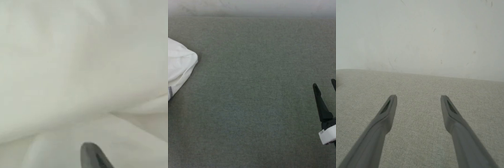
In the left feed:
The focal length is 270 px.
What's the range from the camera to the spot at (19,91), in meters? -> Estimated at 0.132 m.
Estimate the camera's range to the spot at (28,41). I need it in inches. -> About 5.8 in from the camera.
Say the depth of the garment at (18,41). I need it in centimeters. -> Maybe 14.6 cm.
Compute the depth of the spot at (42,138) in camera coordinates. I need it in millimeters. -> Around 130 mm.
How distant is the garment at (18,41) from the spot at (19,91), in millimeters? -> They're about 30 mm apart.
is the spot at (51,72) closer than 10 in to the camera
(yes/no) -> yes
